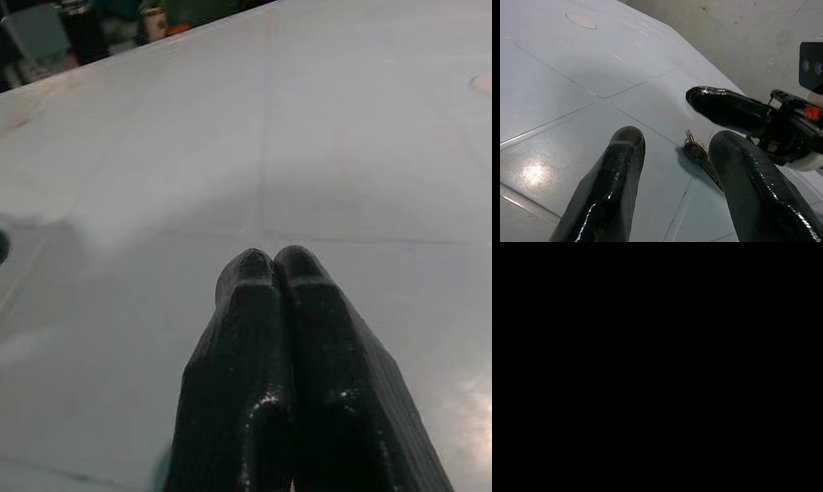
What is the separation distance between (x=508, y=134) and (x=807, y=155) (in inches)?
8.87

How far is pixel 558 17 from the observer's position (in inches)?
11.67

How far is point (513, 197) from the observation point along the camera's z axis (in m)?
0.096

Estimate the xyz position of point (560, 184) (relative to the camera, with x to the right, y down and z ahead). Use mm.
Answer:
(-58, 36, 112)

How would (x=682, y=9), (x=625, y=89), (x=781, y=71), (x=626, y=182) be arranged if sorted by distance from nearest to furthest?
(x=626, y=182)
(x=625, y=89)
(x=781, y=71)
(x=682, y=9)

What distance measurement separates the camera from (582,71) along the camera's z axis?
21.4cm

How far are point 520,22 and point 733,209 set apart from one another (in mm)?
281

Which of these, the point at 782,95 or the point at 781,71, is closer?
the point at 782,95

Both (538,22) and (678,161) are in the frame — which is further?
(538,22)

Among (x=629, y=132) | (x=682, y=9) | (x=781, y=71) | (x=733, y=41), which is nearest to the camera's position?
(x=629, y=132)

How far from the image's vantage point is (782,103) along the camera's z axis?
178mm

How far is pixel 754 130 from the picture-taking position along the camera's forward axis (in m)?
0.182

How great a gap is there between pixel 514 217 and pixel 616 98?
13.5 cm

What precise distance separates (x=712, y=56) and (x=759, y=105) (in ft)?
2.333

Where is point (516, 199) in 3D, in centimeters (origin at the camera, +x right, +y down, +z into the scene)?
(-7.1, 3.8, 9.6)

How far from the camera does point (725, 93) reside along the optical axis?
17.8 cm

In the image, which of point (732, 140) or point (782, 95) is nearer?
point (732, 140)

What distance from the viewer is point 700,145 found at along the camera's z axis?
0.644 feet

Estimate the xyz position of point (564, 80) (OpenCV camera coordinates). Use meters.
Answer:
(-0.091, -0.036, 0.186)

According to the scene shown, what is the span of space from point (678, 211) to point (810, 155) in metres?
0.125

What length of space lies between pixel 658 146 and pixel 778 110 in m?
0.111

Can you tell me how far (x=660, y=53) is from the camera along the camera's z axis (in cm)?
42.0

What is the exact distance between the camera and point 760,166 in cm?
6.7
